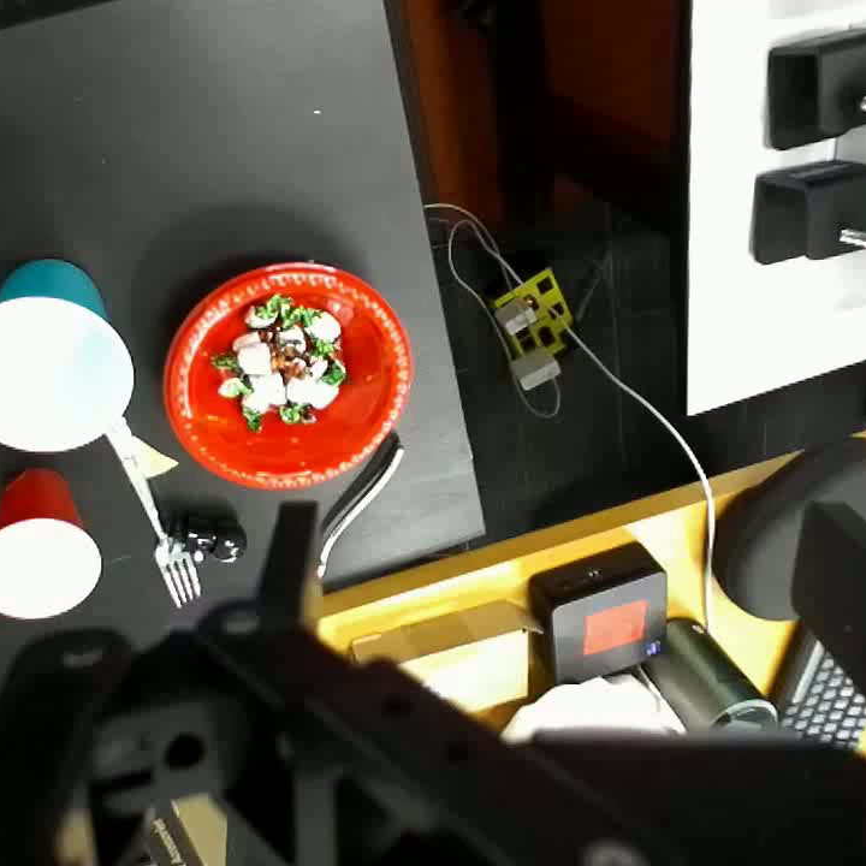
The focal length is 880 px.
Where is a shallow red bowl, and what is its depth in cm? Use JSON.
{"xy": [297, 455], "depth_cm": 69.3}
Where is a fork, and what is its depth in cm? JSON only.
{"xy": [159, 529], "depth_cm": 72.2}
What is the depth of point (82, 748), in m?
0.091
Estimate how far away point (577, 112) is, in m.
1.226
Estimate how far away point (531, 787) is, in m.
0.078
